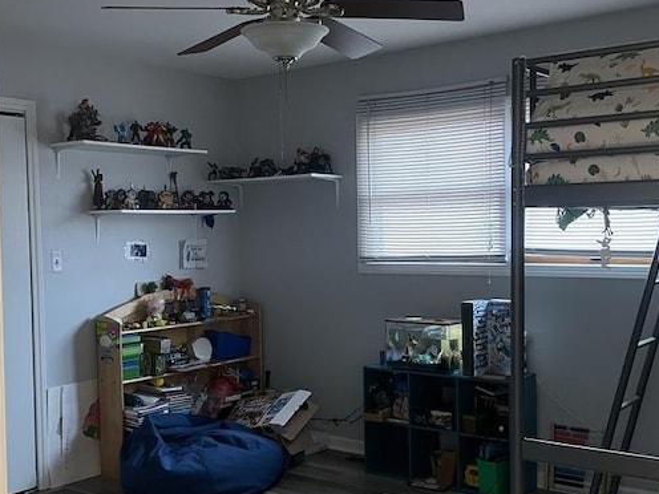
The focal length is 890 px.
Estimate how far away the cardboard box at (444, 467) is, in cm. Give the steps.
Edges: (445, 450), (443, 490)
True span ≈ 22.8 cm
Span in pixels = √((445 − 443)² + (490 − 450)²) = 40 px
Distance from the camera = focal length × true span / span in pixels = 890 × 22.8 / 40 = 507.3 cm
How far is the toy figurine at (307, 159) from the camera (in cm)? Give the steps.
Edges: (281, 170), (333, 169)
True span ≈ 33.4 cm
Span in pixels = √((333 − 281)² + (170 − 169)²) = 52 px
Distance from the camera = focal length × true span / span in pixels = 890 × 33.4 / 52 = 571.7 cm
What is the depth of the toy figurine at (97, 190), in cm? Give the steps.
Edges: (97, 170), (98, 209)
True span ≈ 23.5 cm
Span in pixels = √((98 − 97)² + (209 − 170)²) = 39 px
Distance from the camera = focal length × true span / span in pixels = 890 × 23.5 / 39 = 536.3 cm
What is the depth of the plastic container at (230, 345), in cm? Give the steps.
Edges: (205, 338), (251, 338)
True span ≈ 29.8 cm
Span in pixels = 251 − 205 = 46 px
Distance from the camera = focal length × true span / span in pixels = 890 × 29.8 / 46 = 576.6 cm
